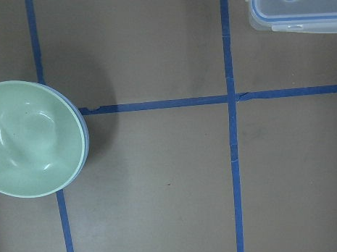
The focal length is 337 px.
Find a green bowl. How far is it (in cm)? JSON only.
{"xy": [21, 138], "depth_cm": 44.0}
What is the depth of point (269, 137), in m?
0.453
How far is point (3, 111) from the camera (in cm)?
41.4
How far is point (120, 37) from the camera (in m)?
0.428
